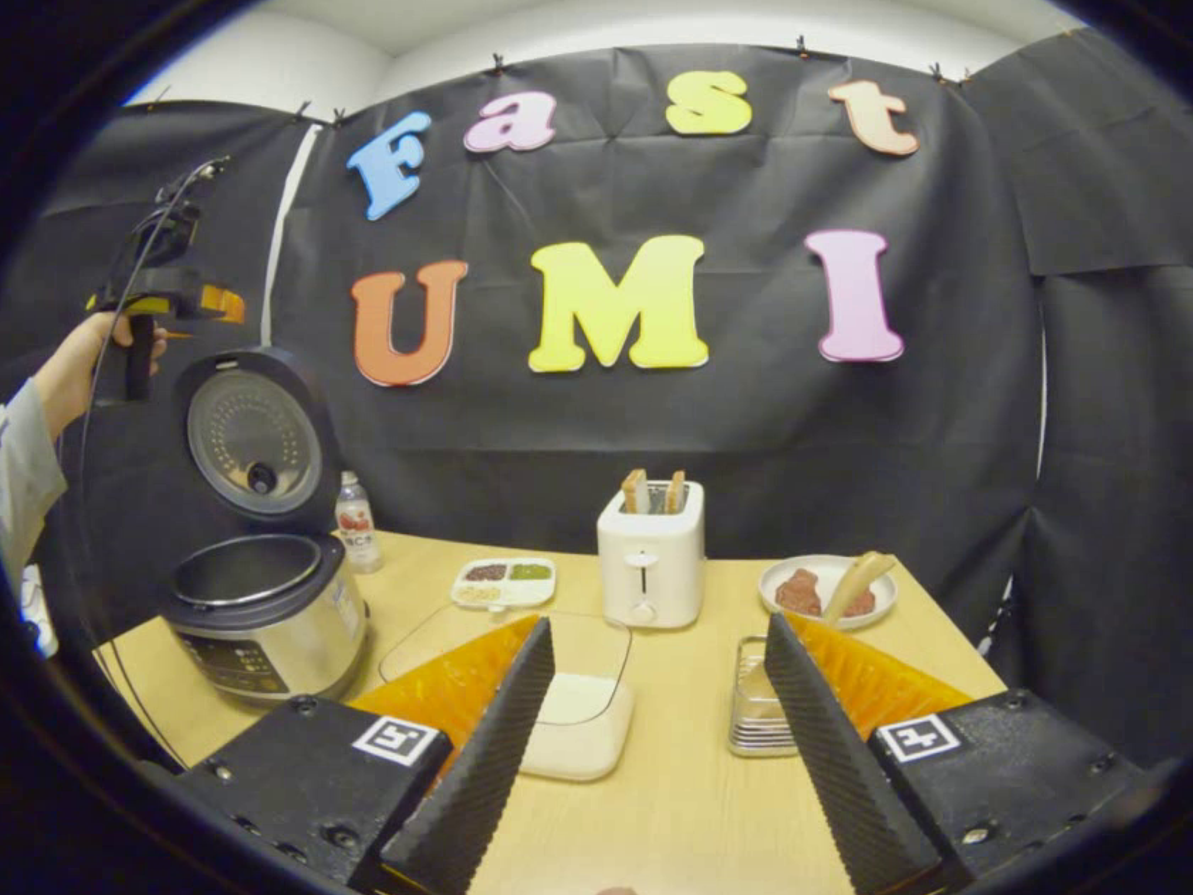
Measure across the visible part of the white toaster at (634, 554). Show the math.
Actual span ≈ 12.9 cm
Endpoints: (598, 554), (703, 554)
Apparent span = 703 - 598 = 105 px
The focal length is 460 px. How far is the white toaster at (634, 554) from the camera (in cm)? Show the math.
Depth = focal length * actual span / apparent span = 460 * 12.9 / 105 = 56.5 cm
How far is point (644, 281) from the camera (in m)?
0.834
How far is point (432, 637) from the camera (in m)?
0.493
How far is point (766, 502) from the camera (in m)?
0.832
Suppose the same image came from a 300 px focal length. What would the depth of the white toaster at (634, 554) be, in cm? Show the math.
Depth = focal length * actual span / apparent span = 300 * 12.9 / 105 = 36.9 cm
